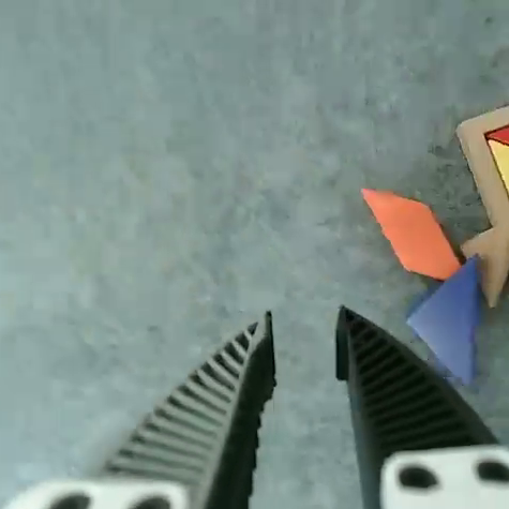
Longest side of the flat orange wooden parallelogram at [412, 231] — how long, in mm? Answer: 50
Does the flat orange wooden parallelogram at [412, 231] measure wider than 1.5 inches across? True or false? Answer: False
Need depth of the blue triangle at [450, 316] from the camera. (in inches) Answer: 9.1
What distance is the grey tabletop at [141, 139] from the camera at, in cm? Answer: 28.9
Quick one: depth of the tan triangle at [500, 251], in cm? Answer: 22.8
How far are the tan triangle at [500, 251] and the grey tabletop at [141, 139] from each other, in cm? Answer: 21.2
